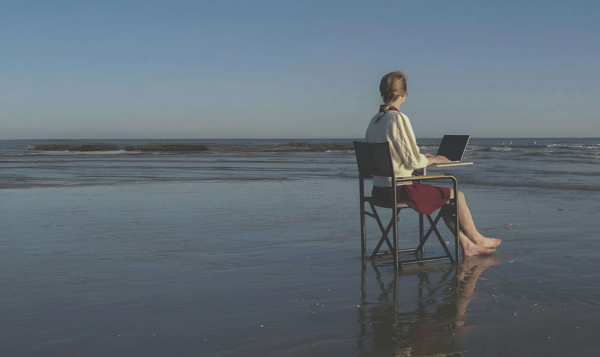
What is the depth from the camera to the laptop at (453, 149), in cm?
421.9
